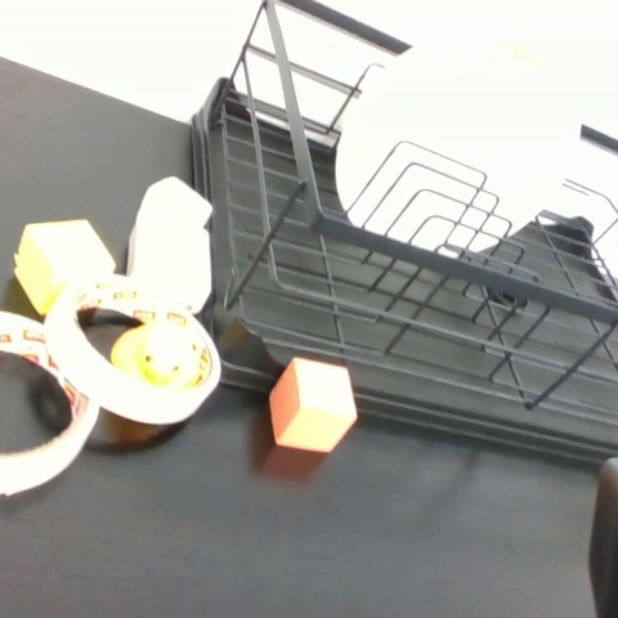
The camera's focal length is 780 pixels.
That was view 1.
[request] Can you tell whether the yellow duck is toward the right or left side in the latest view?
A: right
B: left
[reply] B: left
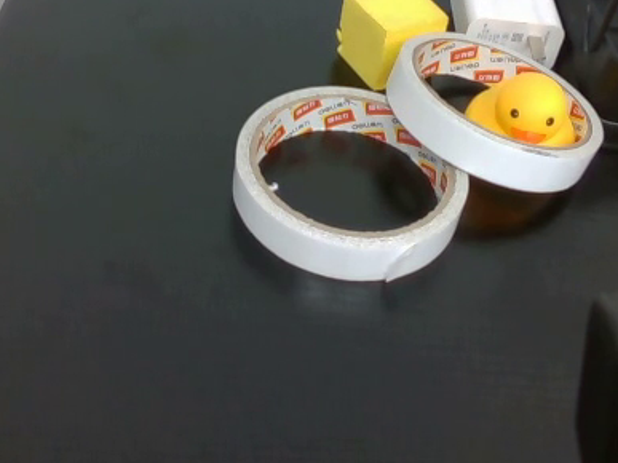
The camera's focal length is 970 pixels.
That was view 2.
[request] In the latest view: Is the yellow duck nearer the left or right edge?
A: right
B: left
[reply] A: right
